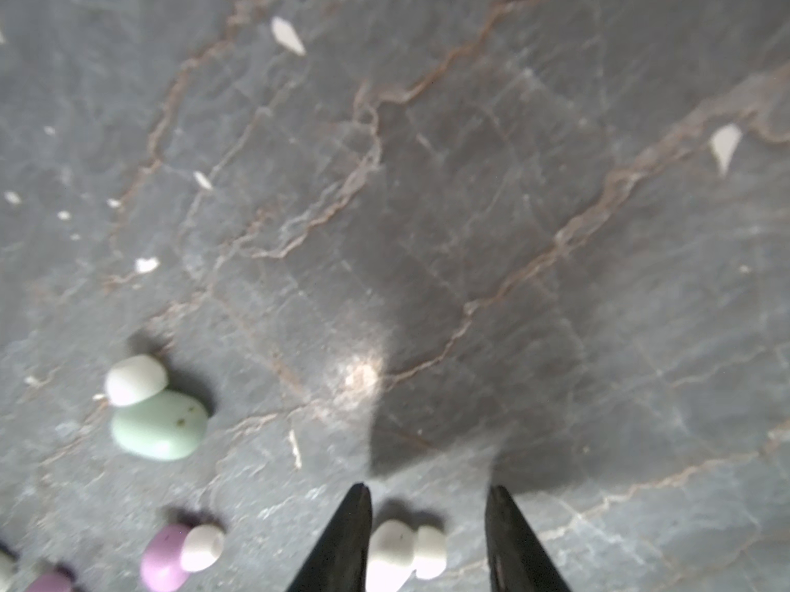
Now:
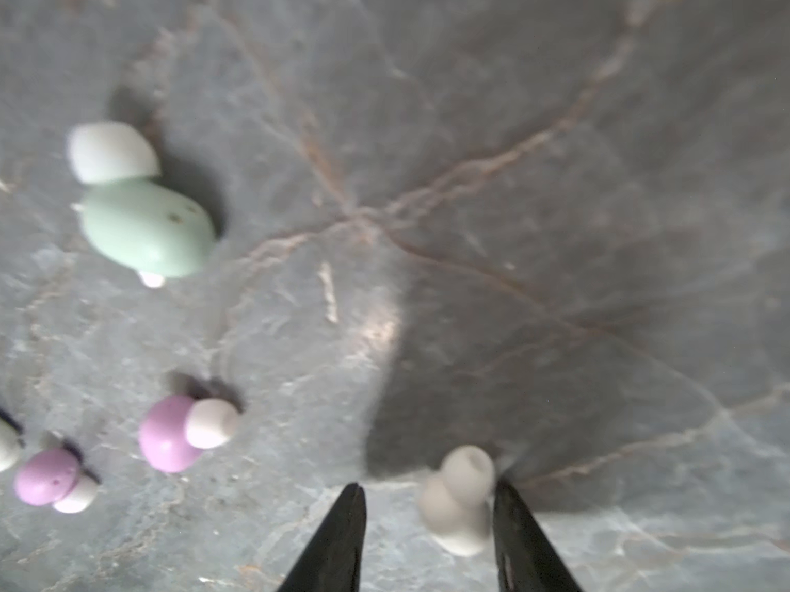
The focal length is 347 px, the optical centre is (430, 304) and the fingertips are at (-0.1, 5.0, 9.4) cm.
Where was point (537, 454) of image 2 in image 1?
[460, 550]
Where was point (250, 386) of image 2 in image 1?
[234, 513]
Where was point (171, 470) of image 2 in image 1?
[167, 591]
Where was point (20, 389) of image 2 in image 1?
[23, 524]
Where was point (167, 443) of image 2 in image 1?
[165, 570]
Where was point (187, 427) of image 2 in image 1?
[182, 553]
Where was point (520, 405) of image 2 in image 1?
[443, 517]
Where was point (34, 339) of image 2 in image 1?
[44, 485]
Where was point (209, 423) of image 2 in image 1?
[201, 547]
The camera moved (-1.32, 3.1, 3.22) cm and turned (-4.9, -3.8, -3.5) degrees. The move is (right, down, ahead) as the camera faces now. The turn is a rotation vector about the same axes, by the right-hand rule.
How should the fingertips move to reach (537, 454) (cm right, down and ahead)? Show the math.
Match in image 1: (460, 550)
Lens distortion: small
With the camera's turn undone = (460, 550) rotated by (4.9, 3.8, 3.5) degrees = (468, 511)
Shift in x = 468 - 537 = -69 px
Pixels from centre = 468 - 430 = 38 px
Depth = (focal length * move right - pixels from centre * move ahead) / shift = (347 * (-1.32) - 38 * 3.22) / (-69) = (-458.04 - 122.36) / (-69) = -580.4 / (-69) = 8.4 cm
Right of the camera ~ 2.6 cm
Down from the camera ~ 3.4 cm
Offset = (right, down, depth) - fingertips = (2.6, 3.4, 8.4) - (-0.1, 5.0, 9.4) = (2.7, -1.6, -1.0) cm
Between the fingers? no
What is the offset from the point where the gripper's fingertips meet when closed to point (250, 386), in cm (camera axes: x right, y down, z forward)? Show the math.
Match in image 1: (234, 513)
Lens distortion: small, but non-square pixels can throw off triangulation
Depth ~ 9.4 cm
Right of the camera = (x - centre x) * depth / focal length = (250 - 430) * 9.4 / 347 = -4.9 cm
Down from the camera = (y - centre y) * depth / focal length = (386 - 304) * 9.4 / 347 = 2.2 cm
Offset = (right, down, depth) - fingertips = (-4.9, 2.2, 9.4) - (-0.1, 5.0, 9.4) = (-4.8, -2.8, 0.0) cm
Between the fingers? no
